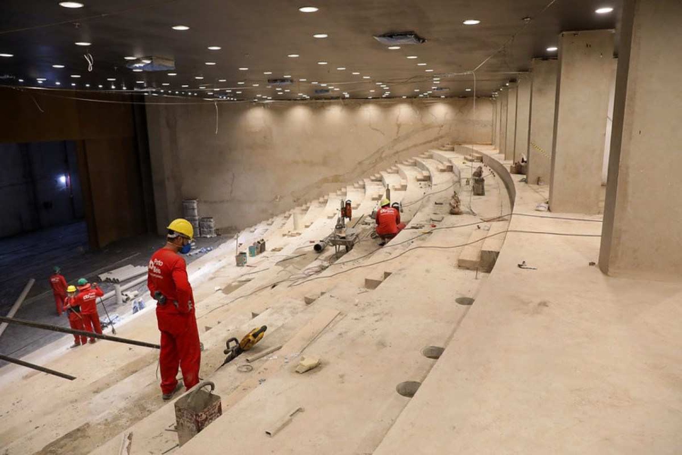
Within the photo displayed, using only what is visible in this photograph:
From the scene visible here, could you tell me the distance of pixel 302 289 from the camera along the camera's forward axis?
6.41 m

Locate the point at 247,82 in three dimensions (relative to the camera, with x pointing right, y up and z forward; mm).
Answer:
(-2274, 3543, 11781)

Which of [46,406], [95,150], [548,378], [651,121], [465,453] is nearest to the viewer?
[465,453]

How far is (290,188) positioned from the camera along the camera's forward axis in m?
20.3

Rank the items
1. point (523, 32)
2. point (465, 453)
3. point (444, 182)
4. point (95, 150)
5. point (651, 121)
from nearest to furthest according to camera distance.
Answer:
point (465, 453)
point (651, 121)
point (523, 32)
point (444, 182)
point (95, 150)

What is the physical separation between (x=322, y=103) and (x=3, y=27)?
1484 centimetres

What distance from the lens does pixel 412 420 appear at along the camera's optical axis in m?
2.28

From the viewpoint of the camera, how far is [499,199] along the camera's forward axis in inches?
356

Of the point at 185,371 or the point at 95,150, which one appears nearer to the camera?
the point at 185,371

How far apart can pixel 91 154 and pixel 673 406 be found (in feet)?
59.7

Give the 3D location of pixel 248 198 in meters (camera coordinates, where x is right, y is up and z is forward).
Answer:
(-3.92, 1.23, 20.48)

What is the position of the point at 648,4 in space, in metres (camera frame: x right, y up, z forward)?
(2.27, 1.65, 3.56)

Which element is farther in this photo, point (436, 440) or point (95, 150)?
point (95, 150)

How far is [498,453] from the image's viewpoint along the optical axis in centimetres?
203

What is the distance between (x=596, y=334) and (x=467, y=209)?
17.8 ft

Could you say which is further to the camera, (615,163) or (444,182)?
(444,182)

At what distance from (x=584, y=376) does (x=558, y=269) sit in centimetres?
182

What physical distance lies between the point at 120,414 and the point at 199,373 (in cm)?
76

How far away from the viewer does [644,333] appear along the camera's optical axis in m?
3.00

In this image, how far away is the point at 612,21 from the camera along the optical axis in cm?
579

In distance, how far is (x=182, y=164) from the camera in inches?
793

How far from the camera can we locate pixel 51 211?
21422 millimetres

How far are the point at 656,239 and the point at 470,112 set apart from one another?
1560cm
